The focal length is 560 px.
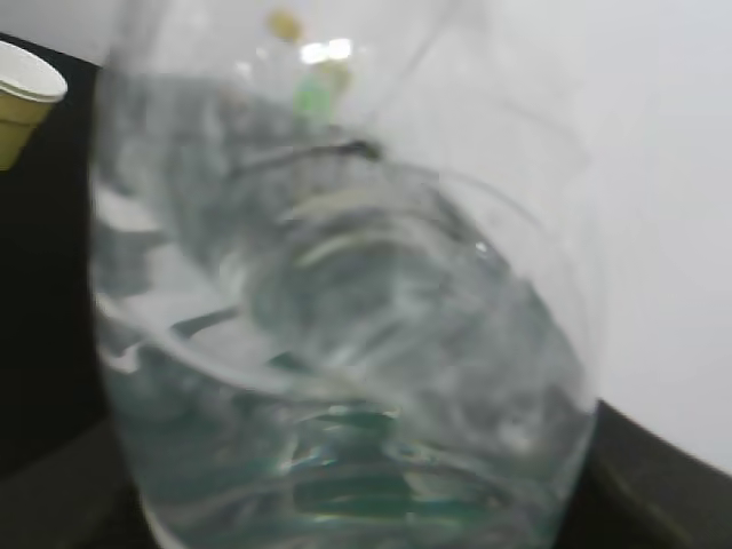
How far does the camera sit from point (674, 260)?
379 millimetres

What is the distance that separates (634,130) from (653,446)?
35.8 centimetres

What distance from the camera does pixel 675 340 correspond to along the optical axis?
1.248ft

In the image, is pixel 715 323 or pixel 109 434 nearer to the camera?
pixel 109 434

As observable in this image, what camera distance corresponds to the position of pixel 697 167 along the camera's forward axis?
1.209 ft

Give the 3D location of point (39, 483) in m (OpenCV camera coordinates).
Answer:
(-0.040, 0.028, 0.069)

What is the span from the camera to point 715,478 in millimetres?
66

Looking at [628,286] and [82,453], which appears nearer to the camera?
[82,453]

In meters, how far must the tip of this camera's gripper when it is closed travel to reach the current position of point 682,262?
0.331

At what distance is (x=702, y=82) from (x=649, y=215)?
90 mm

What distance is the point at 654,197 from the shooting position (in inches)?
15.08

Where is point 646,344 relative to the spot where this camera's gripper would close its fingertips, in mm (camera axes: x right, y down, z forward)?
(193, 37, 269)

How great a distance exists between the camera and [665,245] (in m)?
0.381

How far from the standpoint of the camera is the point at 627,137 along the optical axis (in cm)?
38.7

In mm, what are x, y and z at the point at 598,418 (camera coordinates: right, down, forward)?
(34, 24, 84)

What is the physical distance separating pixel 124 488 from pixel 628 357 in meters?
0.394

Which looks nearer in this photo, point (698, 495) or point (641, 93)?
point (698, 495)

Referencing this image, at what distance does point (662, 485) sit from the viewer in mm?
64

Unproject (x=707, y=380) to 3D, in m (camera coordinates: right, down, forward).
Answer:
(0.223, 0.083, 0.373)

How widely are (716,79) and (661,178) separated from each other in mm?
69

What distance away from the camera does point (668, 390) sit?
0.385m

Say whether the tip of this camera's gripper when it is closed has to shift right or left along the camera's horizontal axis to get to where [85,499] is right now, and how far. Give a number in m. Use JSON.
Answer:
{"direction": "left", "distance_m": 0.031}

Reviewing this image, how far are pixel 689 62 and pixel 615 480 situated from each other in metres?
0.380

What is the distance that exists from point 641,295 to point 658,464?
356 millimetres

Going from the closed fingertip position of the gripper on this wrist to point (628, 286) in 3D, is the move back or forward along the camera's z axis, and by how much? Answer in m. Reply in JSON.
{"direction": "forward", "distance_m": 0.274}
